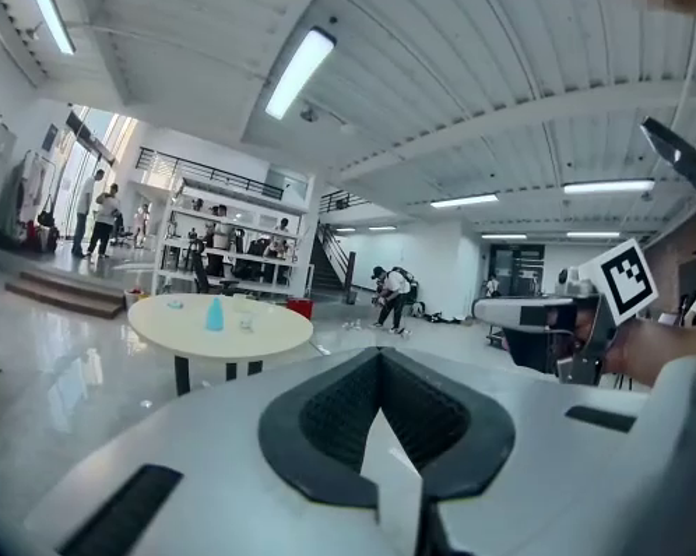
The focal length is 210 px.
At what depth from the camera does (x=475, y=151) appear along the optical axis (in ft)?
7.146

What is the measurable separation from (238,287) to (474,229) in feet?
19.534

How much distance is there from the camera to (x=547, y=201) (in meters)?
2.813

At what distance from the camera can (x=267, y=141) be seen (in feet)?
9.844

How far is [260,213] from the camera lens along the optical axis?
26.219 ft

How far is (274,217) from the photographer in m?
8.204

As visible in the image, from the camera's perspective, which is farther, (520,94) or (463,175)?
(463,175)

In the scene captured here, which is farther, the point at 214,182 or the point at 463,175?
the point at 463,175

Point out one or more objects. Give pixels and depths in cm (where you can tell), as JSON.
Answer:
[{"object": "blue cup", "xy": [214, 313], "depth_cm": 91.2}, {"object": "clear container", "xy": [248, 322]}]

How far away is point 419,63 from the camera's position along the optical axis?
1.158 metres

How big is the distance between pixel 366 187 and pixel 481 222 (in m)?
3.473

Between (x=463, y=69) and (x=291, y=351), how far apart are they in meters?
2.376

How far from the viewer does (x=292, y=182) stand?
8645mm

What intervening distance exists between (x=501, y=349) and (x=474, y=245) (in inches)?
130.07

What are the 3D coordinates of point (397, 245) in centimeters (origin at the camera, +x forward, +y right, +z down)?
(624.9, 151.1, -99.4)

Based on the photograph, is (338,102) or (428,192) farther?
(428,192)

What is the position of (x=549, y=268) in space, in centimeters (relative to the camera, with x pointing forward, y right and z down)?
(454.7, 582.6, -7.8)

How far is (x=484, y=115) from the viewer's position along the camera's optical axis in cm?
149.6
